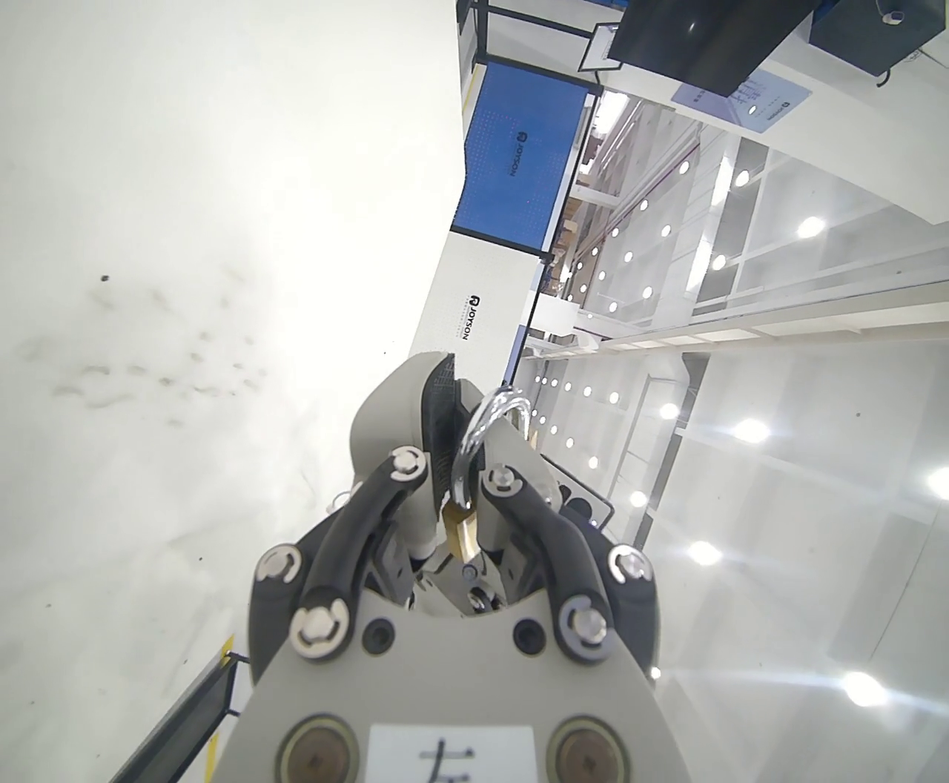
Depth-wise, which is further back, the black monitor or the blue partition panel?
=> the blue partition panel
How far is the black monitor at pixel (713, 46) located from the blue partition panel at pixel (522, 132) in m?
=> ~1.562 metres
